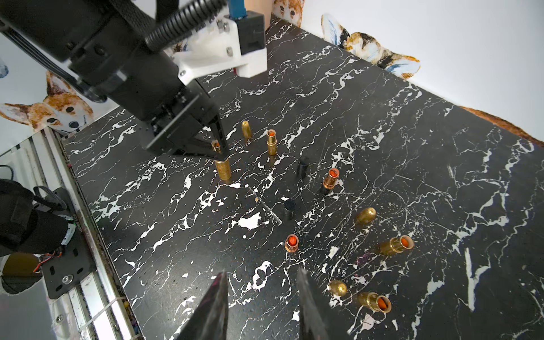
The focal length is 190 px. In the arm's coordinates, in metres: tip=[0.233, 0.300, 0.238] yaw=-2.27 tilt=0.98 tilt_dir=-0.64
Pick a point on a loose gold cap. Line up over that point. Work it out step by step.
Loose gold cap: at (337, 288)
Spot straight below the gripper: (277, 285)
Error right in the picture ≈ 0.083 m
Error up in the picture ≈ -0.002 m
Picture right, in the arm's axes = (cos(yaw), sin(yaw)) = (cos(-2.27), sin(-2.27)) = (-0.644, -0.765)
Picture up, in the arm's axes = (-sin(yaw), cos(yaw)) = (0.765, -0.644)
Move = error right × picture right + error up × picture up = 0.083 × (-0.644, -0.765) + (-0.002) × (0.765, -0.644) = (-0.055, -0.062) m
Goal = tip + move = (0.233, 0.300) + (-0.055, -0.062) = (0.178, 0.238) m
Distance to move = √((-0.055)² + (-0.062)²) = 0.083 m
Lined up already (within 0.02 m)? 0.083 ≥ 0.02, so no
